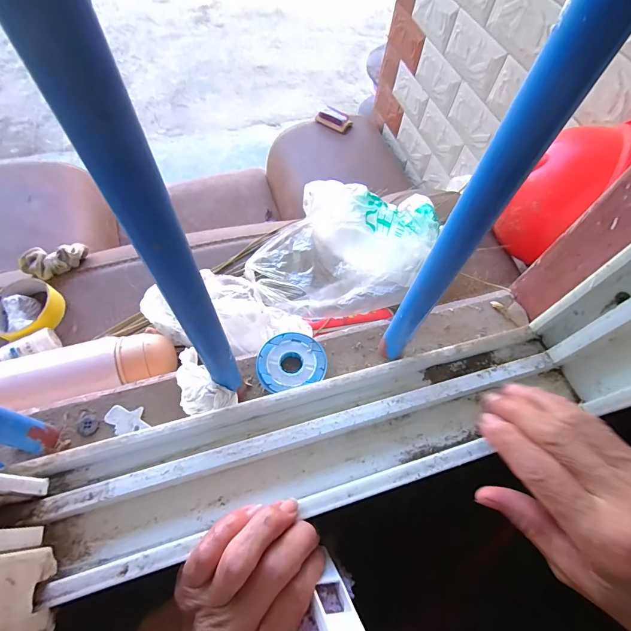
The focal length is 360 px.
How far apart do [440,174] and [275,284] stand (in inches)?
30.74

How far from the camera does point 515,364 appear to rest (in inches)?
11.00

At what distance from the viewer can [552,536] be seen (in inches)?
7.85

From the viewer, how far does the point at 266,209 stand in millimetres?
1320

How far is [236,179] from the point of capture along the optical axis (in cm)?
139.6

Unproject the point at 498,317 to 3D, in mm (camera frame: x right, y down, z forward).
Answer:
(177, 2, 346)

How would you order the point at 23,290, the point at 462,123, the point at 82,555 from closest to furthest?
the point at 82,555 → the point at 23,290 → the point at 462,123

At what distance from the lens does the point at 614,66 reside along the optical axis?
532mm

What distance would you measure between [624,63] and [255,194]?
106.9cm

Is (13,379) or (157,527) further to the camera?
(13,379)

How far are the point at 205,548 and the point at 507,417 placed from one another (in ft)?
0.634

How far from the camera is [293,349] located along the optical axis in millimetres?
310

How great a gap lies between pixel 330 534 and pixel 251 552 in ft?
1.061

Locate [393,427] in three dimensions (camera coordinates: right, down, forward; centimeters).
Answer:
(5.9, 8.5, 27.1)

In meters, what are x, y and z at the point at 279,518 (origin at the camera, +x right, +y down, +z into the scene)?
(-0.020, 0.116, 0.203)

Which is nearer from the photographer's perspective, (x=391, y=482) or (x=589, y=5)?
(x=589, y=5)

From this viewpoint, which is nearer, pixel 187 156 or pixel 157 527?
pixel 157 527

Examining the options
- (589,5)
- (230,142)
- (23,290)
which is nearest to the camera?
(589,5)

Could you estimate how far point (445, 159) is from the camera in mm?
998

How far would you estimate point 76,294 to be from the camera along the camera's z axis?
513mm

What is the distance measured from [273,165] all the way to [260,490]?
48.54 inches

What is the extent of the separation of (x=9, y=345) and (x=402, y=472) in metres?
0.490

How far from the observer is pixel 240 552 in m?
0.187
